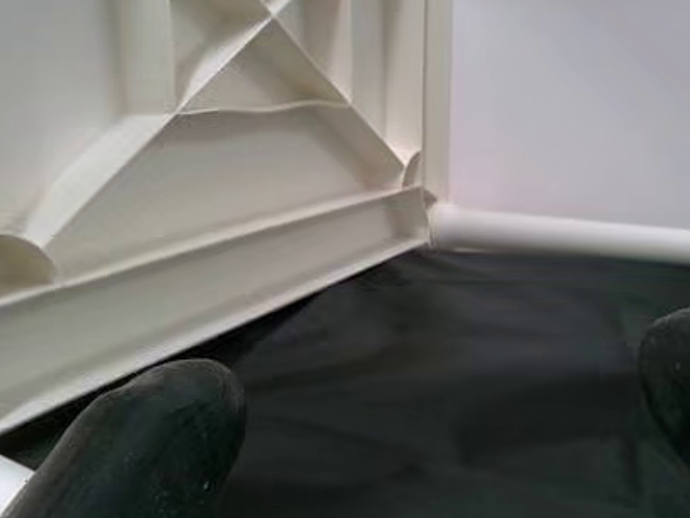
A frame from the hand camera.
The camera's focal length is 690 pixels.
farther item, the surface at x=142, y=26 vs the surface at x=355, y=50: the surface at x=355, y=50
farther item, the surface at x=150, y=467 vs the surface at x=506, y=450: the surface at x=506, y=450
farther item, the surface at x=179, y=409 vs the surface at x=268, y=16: the surface at x=268, y=16
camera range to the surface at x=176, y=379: 9 centimetres
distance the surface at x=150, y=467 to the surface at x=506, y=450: 27 centimetres
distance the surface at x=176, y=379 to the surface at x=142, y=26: 27 centimetres
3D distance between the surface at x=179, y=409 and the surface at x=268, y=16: 33 centimetres
